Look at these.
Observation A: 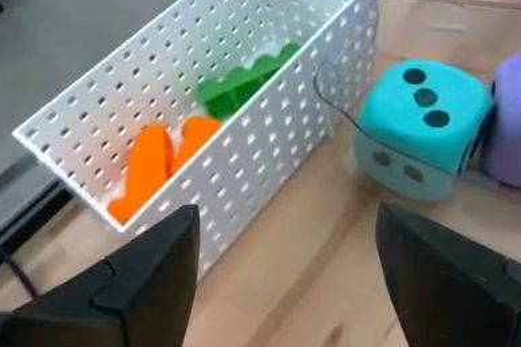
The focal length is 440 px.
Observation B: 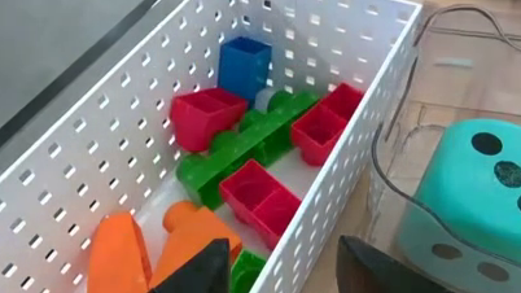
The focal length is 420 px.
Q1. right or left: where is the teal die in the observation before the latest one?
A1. right

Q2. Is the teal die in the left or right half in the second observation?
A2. right

